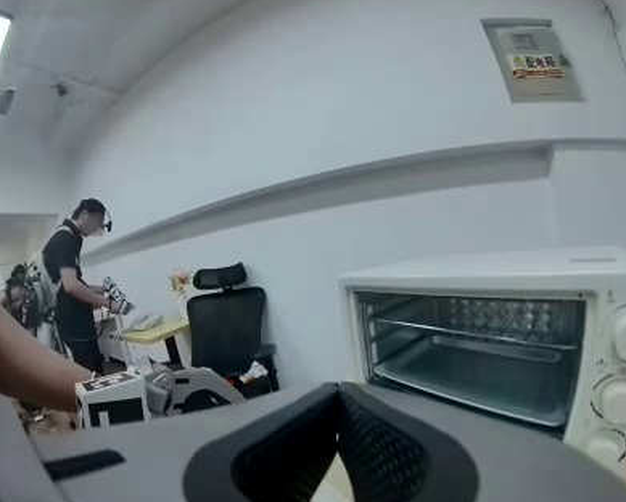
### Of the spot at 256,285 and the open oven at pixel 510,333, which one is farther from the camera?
The spot at 256,285

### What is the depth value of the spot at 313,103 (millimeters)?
Approximately 1237 millimeters

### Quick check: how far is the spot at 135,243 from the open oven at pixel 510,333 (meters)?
Approximately 2.793 meters

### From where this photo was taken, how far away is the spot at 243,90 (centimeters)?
Approximately 142.0 centimeters

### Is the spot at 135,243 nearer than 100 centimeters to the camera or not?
No

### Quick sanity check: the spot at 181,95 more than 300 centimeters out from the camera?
No

